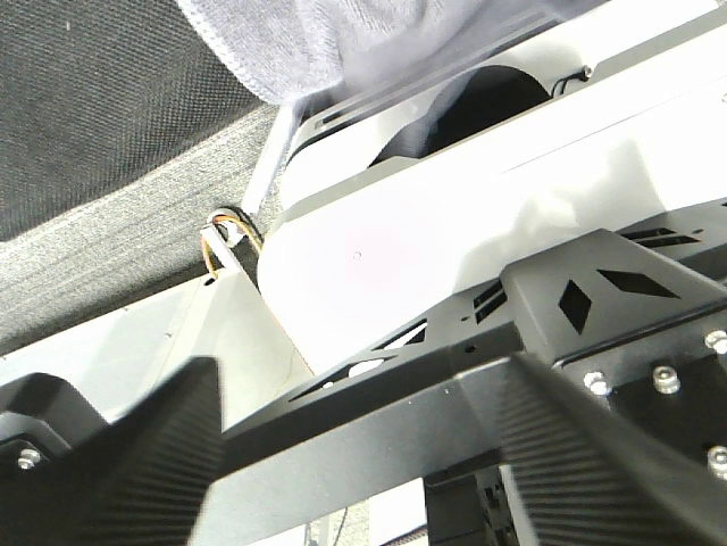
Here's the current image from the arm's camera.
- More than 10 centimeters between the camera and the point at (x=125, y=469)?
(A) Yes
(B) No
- (B)
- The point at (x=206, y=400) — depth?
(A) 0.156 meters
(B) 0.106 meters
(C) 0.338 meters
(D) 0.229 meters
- (B)
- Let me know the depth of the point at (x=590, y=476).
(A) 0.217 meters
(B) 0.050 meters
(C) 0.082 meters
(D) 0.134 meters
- (C)
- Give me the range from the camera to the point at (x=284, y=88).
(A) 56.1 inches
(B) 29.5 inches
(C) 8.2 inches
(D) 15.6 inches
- (C)
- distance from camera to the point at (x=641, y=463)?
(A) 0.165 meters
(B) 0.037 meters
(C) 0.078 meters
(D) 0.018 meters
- (C)
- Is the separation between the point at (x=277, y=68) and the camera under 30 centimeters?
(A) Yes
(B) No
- (A)
